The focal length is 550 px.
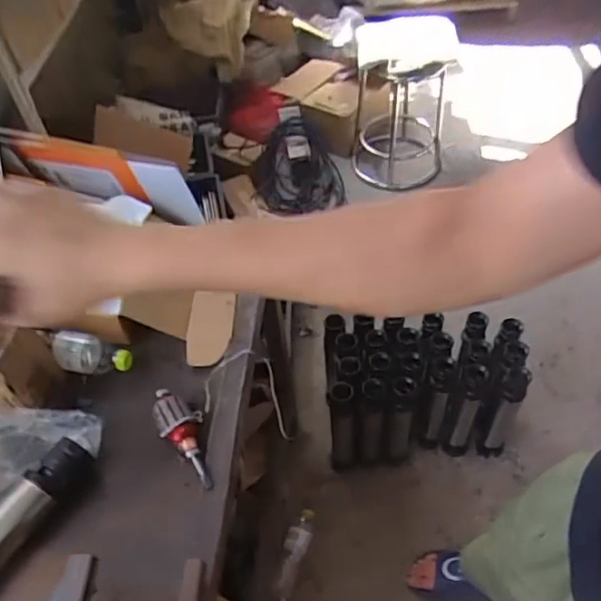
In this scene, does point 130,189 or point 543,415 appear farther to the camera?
point 543,415

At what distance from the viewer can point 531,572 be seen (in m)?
0.615

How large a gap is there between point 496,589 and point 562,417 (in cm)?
106.5

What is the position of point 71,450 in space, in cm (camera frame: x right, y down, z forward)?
(-32.0, 21.6, 76.6)

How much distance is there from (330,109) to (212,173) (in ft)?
2.225

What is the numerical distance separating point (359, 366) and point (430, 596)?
60.7 cm

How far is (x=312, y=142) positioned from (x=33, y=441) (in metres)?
2.082

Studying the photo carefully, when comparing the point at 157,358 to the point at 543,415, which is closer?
the point at 157,358

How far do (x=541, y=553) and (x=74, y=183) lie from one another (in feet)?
3.480

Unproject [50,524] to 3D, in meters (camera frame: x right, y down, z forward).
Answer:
(-0.344, 0.311, 0.735)

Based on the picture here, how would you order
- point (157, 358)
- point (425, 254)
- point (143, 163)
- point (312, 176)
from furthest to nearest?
point (312, 176) > point (143, 163) > point (157, 358) > point (425, 254)

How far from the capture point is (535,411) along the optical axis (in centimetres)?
167.4

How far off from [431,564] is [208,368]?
837 millimetres

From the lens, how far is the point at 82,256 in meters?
0.391

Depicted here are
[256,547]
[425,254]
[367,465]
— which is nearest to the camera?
[425,254]

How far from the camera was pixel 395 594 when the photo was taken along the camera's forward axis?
4.214 ft

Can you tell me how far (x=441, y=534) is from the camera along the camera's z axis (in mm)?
1399

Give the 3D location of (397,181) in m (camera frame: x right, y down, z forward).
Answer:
(0.426, -0.482, 2.509)

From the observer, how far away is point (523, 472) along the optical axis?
1496 millimetres

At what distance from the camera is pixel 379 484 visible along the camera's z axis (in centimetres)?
150.8

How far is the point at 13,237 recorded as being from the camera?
0.389m

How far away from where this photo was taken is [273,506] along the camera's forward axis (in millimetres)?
1425

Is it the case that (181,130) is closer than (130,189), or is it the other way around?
(130,189)
